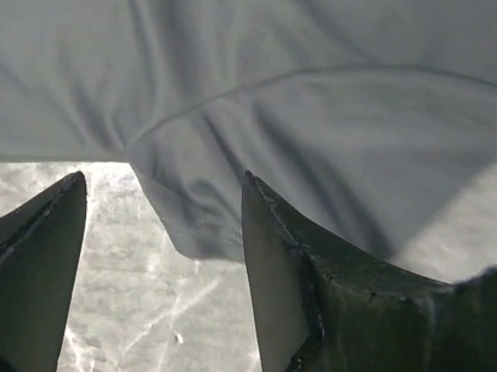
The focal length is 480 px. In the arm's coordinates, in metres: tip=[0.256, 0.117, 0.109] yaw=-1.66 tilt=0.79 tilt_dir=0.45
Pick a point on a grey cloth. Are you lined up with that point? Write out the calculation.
Grey cloth: at (321, 13)
Where the gripper would land, going straight down: (263, 124)
Offset right in the picture: about 0.024 m
Offset up in the picture: about 0.054 m
Picture right, in the arm's axes = (cos(yaw), sin(yaw)) = (cos(-1.66), sin(-1.66)) = (-0.089, -0.996)
Picture up, in the arm's axes = (-sin(yaw), cos(yaw)) = (0.996, -0.089)
Move = offset right * picture right + offset up * picture up = 0.024 * (-0.089, -0.996) + 0.054 * (0.996, -0.089) = (0.052, -0.029) m
Goal = tip + move = (0.256, 0.117) + (0.052, -0.029) = (0.308, 0.088) m
Distance to move = sqrt(0.052^2 + (-0.029)^2) = 0.060 m
Lined up (within 0.02 m)? 0.060 >= 0.02, so no
